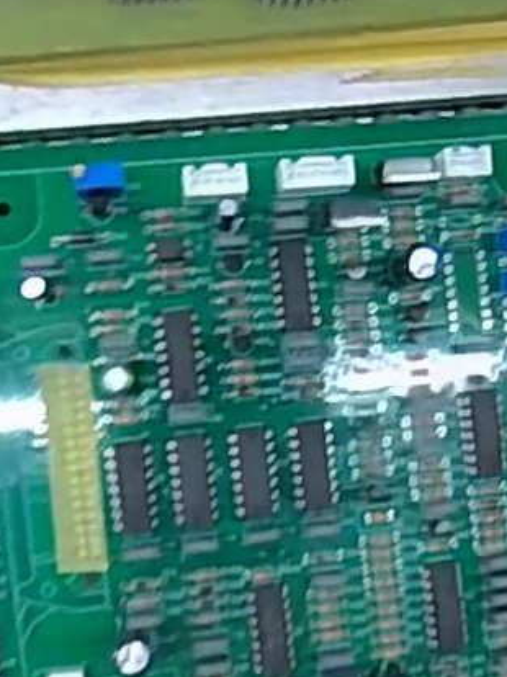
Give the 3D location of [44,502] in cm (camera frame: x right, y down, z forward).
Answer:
(-4.3, 3.4, 19.3)

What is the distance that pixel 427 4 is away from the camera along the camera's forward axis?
188 mm

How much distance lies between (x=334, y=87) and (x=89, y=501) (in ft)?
0.33

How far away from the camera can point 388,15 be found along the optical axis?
0.616 ft

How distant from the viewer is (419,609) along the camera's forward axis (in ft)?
0.66

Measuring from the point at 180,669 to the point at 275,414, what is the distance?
57 mm

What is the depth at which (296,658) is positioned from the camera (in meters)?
0.20

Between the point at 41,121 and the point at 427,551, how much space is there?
120 mm

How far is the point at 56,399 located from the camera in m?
0.19

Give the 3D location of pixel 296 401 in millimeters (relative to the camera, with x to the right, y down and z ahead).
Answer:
(9, 13, 198)

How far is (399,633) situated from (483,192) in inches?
3.83

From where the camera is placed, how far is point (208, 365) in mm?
195

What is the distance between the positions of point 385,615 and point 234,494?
0.04 meters

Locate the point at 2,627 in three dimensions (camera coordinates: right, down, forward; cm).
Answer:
(-5.1, 5.8, 19.0)

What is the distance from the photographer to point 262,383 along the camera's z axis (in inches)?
7.75

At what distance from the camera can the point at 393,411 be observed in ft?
0.66

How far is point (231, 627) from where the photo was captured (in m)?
0.19

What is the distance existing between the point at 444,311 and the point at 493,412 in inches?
0.96
